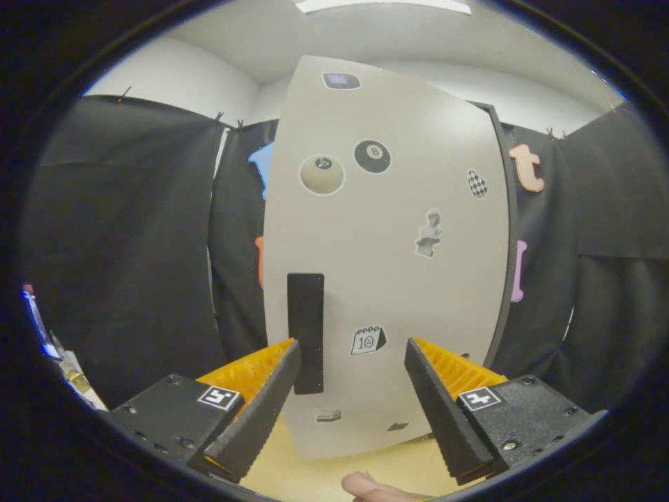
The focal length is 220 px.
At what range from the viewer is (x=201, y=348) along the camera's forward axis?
34.55 inches

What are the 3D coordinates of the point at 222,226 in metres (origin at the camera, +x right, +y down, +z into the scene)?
(-0.550, -0.139, 0.998)

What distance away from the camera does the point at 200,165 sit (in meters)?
0.885

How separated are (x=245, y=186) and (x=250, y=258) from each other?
0.400 m

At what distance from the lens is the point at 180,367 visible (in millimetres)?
739

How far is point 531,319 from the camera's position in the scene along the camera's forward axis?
691 mm

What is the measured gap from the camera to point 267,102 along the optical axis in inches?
49.68

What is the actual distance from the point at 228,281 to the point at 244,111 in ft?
4.434

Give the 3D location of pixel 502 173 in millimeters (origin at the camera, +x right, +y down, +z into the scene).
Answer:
(282, -154, 280)

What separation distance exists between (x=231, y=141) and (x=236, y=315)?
41.99 inches

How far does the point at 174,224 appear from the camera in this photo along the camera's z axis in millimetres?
810

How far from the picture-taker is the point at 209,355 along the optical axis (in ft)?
2.969

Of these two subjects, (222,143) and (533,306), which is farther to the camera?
(222,143)

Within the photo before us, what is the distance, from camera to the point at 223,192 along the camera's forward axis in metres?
0.998

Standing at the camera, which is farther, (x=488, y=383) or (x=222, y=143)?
(x=222, y=143)

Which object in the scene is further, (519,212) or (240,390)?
(519,212)

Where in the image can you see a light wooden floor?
(342, 460)

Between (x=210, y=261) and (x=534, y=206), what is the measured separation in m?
1.580
